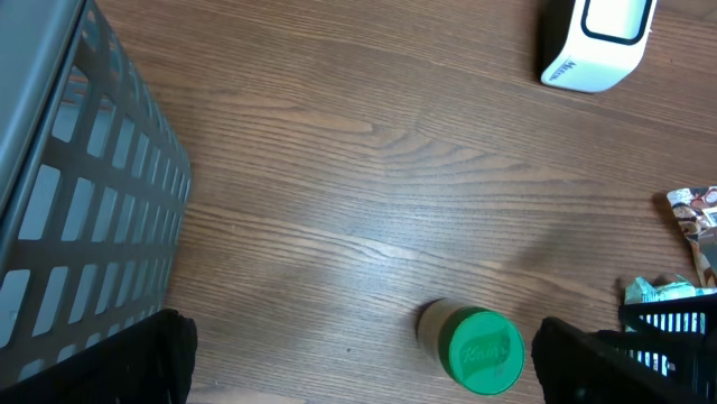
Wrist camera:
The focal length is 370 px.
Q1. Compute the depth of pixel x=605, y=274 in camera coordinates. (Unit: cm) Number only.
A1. 40.7

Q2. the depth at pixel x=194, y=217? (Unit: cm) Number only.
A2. 35.5

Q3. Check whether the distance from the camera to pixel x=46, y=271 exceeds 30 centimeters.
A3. No

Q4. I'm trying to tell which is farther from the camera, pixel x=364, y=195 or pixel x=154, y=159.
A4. pixel x=364, y=195

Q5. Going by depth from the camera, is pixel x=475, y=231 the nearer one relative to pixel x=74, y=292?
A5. No

